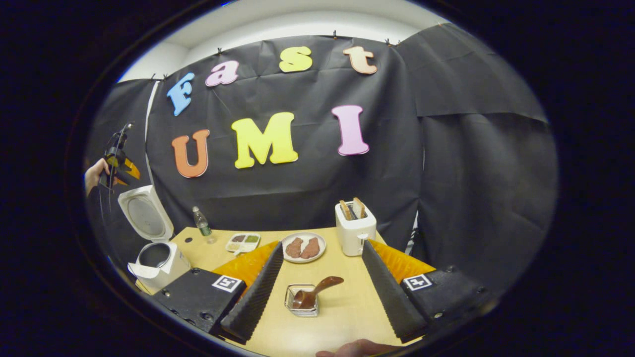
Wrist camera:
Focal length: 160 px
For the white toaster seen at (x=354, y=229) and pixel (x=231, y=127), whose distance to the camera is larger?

pixel (x=231, y=127)

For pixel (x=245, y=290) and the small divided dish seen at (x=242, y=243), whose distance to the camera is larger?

small divided dish seen at (x=242, y=243)

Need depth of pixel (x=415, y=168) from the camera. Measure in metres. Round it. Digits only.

0.83

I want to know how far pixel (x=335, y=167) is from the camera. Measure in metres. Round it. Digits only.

0.83

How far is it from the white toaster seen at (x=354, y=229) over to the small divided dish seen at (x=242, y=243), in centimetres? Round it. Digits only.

53

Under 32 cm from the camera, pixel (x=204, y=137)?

No.

